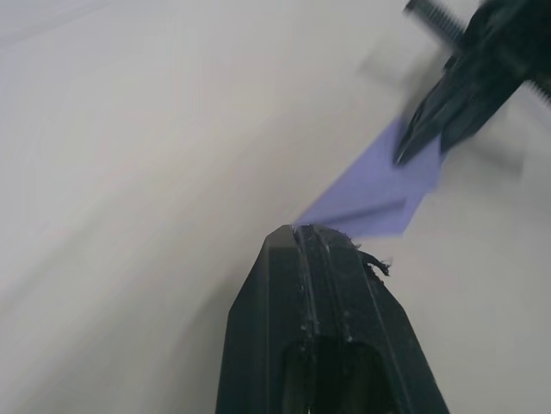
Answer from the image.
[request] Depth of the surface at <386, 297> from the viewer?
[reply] Maybe 2.6 in.
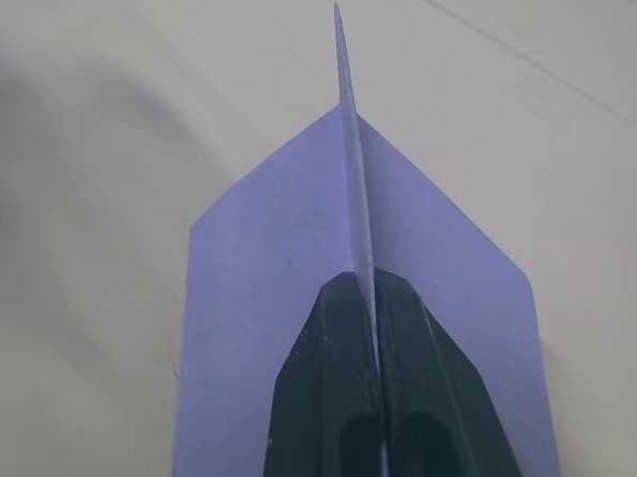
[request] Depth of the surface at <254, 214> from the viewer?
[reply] Maybe 5.6 in.
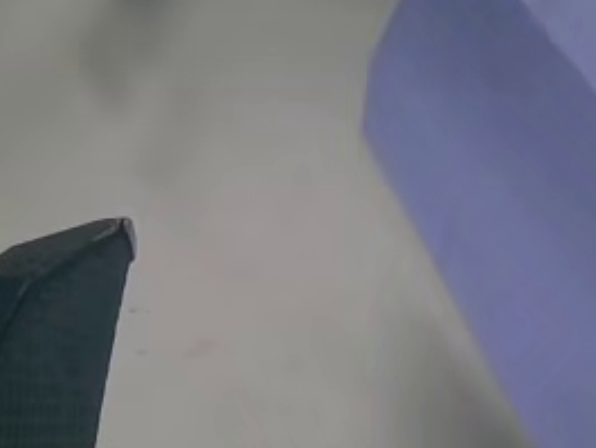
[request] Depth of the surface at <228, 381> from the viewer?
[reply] Maybe 7.1 in.
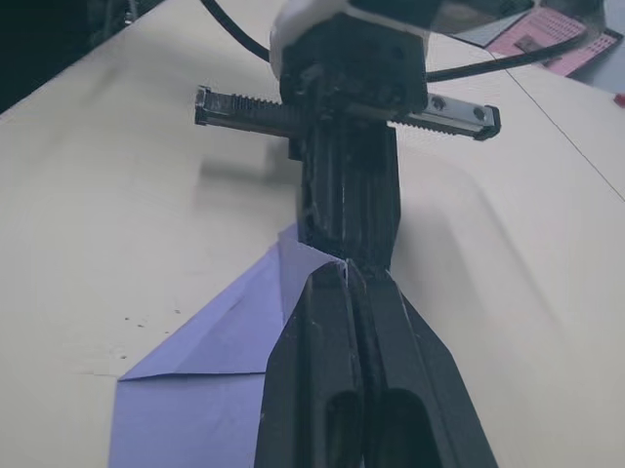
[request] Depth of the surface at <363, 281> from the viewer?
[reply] Maybe 3.1 in.
